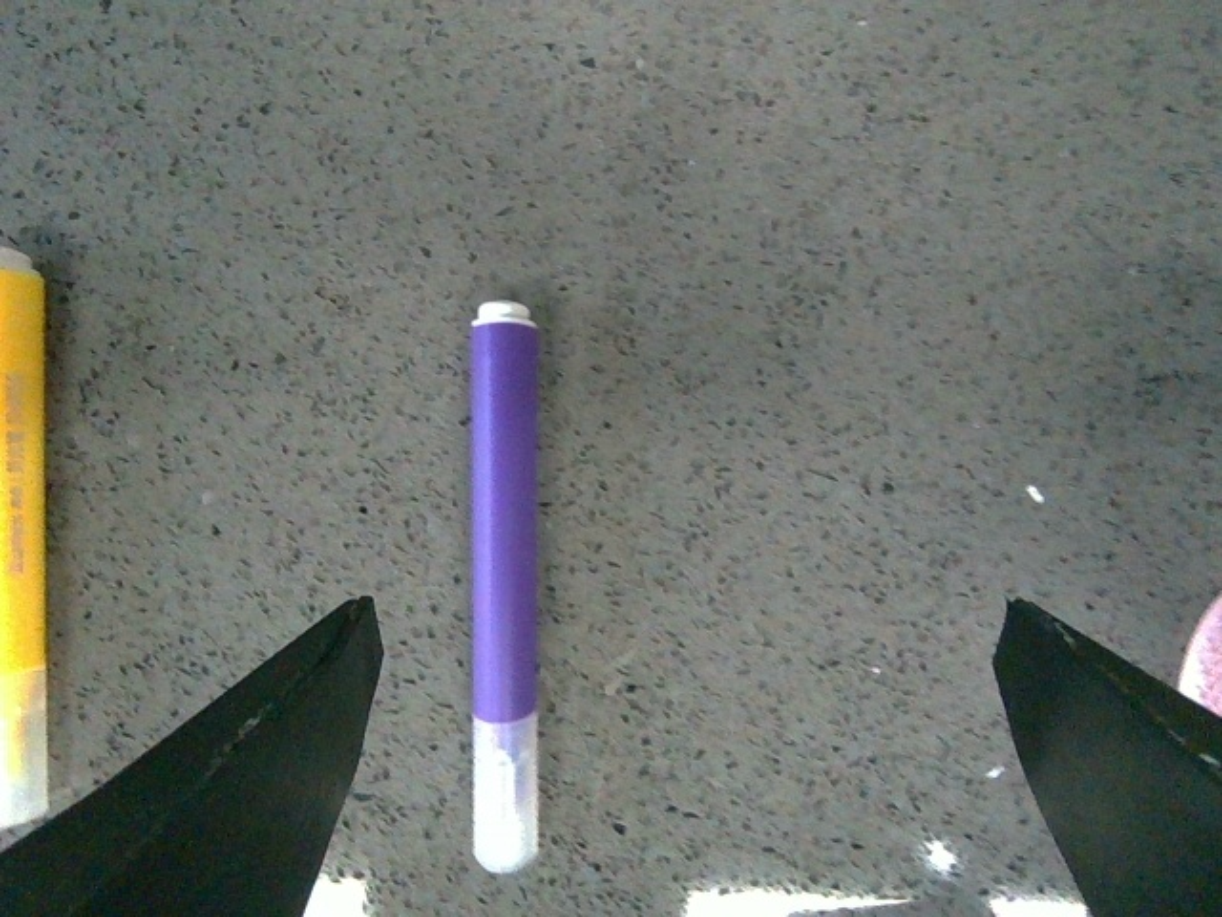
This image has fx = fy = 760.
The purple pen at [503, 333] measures 15 mm across.
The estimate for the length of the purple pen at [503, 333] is 134 mm.
